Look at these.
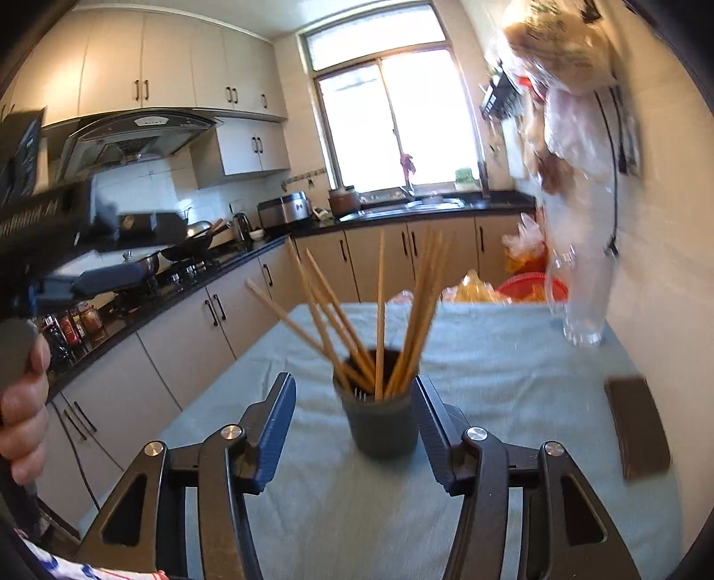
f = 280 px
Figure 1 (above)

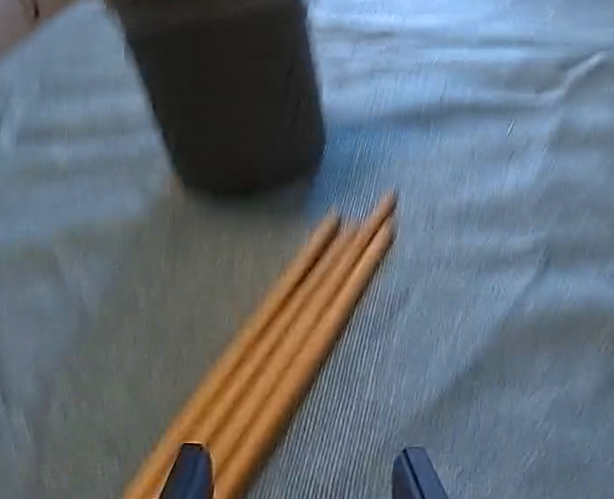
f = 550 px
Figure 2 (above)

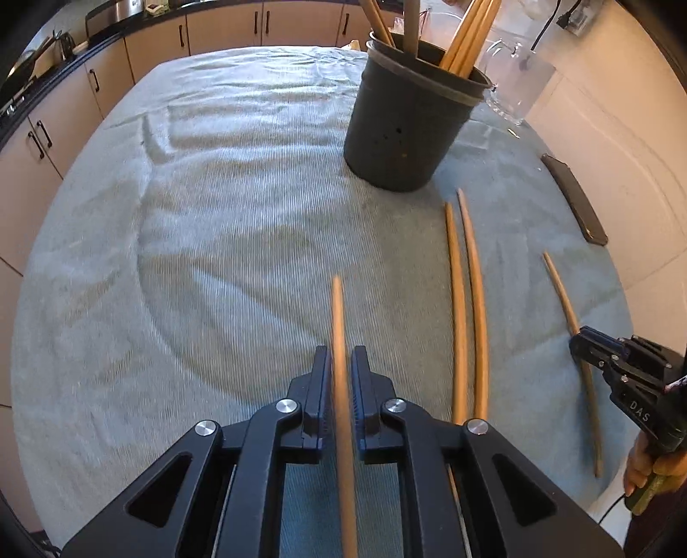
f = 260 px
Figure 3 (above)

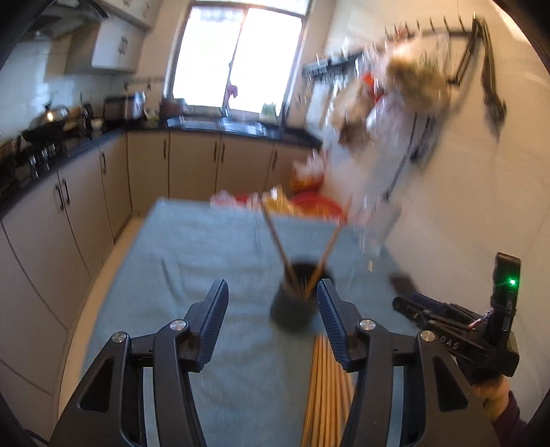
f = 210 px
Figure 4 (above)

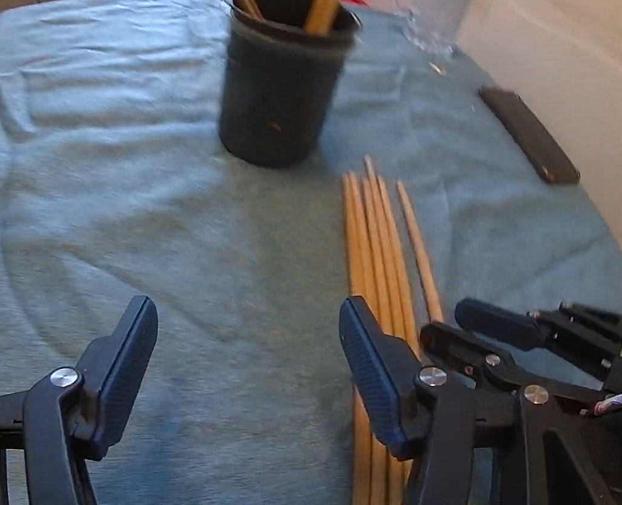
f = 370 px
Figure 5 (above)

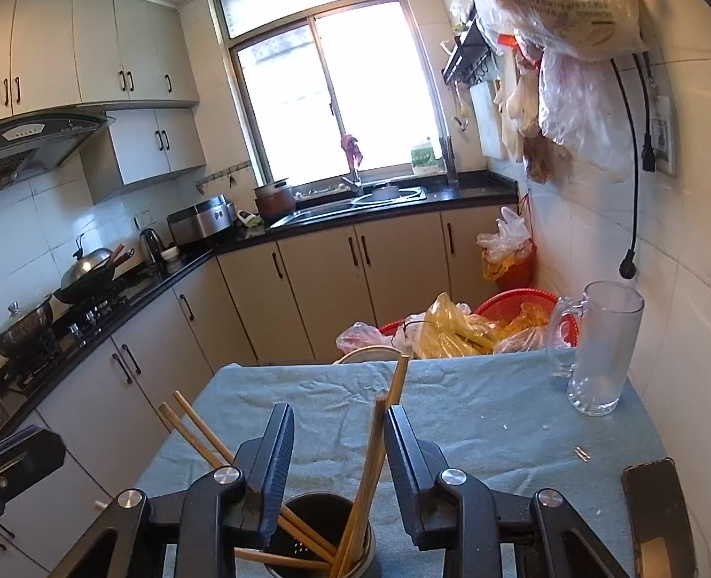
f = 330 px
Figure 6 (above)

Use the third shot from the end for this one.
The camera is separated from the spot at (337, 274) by 0.47 m.
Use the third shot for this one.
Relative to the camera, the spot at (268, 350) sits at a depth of 0.13 m.
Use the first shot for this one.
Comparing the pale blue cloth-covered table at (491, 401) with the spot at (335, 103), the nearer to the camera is the pale blue cloth-covered table at (491, 401).
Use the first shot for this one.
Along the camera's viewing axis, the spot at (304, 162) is 1.97 m out.
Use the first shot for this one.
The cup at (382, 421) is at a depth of 0.23 m.
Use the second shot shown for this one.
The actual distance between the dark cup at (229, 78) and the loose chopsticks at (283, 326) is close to 0.09 m.
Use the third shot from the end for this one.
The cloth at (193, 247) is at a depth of 0.43 m.
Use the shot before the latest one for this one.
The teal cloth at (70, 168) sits 0.20 m from the camera.
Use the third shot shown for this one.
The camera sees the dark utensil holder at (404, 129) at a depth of 0.13 m.
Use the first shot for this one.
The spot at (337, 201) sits 1.82 m from the camera.
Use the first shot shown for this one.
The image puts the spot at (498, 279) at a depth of 1.34 m.
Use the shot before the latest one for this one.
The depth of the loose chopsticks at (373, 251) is 0.22 m.
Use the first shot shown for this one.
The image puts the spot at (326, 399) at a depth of 0.37 m.
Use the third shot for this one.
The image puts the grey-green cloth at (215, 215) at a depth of 0.15 m.
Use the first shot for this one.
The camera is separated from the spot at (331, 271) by 1.71 m.
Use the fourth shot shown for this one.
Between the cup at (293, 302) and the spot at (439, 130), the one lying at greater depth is the spot at (439, 130).
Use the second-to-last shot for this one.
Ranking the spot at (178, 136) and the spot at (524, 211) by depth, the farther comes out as the spot at (524, 211).
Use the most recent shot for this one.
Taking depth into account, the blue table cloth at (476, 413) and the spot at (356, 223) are 1.10 m apart.
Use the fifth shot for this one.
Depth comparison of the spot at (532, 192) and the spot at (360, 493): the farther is the spot at (532, 192).
